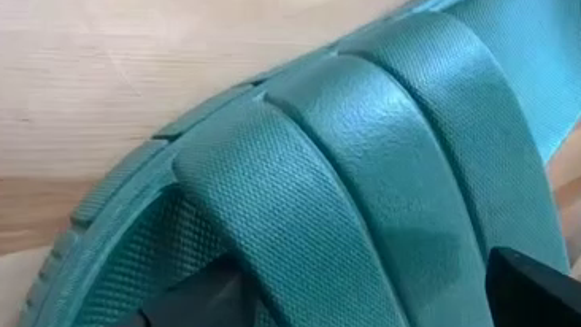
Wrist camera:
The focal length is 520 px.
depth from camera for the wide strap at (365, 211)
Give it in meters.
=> The camera is 0.109 m from the wide strap at (365, 211).
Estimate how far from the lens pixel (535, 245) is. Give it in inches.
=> 5.5 in or so.
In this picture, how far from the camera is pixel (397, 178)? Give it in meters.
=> 0.113 m.
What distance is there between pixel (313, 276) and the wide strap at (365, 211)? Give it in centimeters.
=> Approximately 1.8 cm.
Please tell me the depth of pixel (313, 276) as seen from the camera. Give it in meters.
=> Estimated at 0.102 m.
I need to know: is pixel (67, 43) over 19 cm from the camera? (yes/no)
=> No
